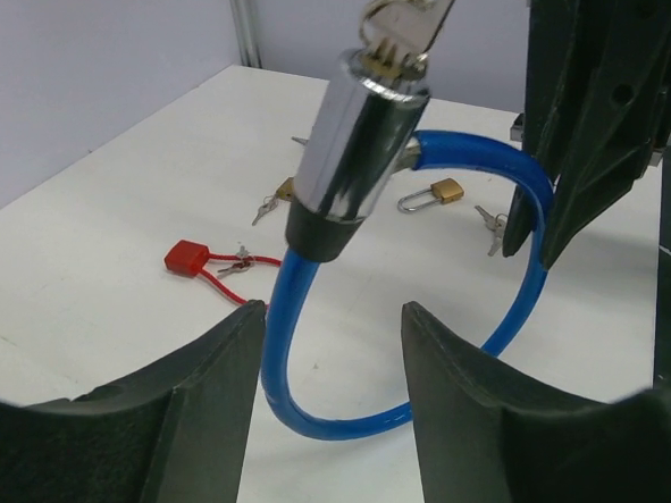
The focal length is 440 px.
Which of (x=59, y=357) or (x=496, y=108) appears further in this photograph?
(x=496, y=108)

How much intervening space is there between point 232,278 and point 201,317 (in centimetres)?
5.0

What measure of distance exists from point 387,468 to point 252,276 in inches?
8.53

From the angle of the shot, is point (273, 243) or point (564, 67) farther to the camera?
point (273, 243)

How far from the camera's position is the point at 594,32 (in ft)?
0.635

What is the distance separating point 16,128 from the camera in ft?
1.733

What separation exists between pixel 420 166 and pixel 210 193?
0.432m

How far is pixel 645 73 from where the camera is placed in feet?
0.575

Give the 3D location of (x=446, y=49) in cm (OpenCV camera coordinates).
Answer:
(16.9, -30.7, 66.7)

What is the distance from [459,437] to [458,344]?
0.026 metres

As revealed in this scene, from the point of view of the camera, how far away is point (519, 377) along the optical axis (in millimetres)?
84

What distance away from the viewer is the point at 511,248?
213 mm

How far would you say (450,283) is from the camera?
0.408 meters

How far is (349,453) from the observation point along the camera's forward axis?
0.996ft

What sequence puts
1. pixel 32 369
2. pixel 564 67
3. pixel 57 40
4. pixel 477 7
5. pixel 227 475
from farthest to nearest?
pixel 477 7
pixel 57 40
pixel 32 369
pixel 564 67
pixel 227 475

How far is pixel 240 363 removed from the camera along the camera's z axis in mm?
116

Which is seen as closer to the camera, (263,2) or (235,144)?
(235,144)

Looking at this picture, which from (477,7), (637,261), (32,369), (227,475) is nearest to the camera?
(227,475)

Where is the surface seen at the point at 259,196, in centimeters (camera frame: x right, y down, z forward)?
(-9.0, -6.4, 52.3)

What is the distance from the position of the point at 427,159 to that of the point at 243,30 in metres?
0.779

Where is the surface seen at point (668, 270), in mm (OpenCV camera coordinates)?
(325, 19, 420)

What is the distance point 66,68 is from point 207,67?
0.831 ft

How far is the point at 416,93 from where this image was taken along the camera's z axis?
0.108 meters
